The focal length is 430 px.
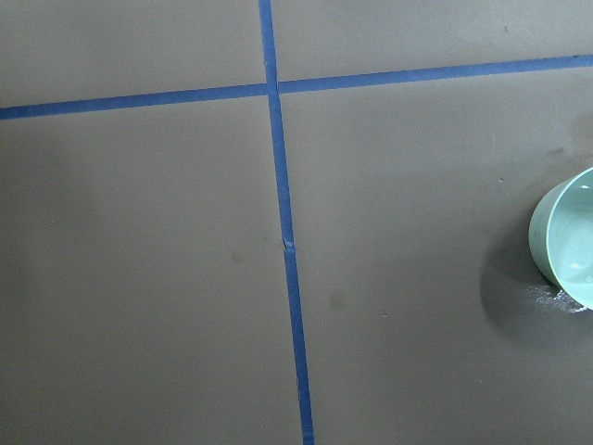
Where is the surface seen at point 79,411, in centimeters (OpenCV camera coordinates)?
(-18.4, 15.8, 36.4)

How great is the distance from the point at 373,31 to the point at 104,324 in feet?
1.10

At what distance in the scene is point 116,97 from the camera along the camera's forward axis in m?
0.36

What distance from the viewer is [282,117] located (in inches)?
14.23

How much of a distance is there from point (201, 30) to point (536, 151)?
302mm

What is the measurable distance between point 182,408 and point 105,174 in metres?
0.21

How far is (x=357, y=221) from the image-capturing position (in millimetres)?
367

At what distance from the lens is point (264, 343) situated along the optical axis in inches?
14.48

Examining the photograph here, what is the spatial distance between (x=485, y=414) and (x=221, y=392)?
0.23m

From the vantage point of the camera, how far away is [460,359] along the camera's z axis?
0.38 meters

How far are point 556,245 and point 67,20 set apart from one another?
1.482 feet

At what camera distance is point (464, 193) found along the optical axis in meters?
0.37

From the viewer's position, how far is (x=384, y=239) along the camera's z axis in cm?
36.9

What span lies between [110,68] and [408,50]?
24.8 cm

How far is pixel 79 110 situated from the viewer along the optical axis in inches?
13.97

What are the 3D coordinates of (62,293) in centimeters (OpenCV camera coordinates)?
(-19.6, 5.7, 36.0)

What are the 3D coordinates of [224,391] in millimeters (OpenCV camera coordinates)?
(-62, 142, 368)

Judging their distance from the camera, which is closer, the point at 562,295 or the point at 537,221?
the point at 537,221

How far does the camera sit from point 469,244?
14.64 inches
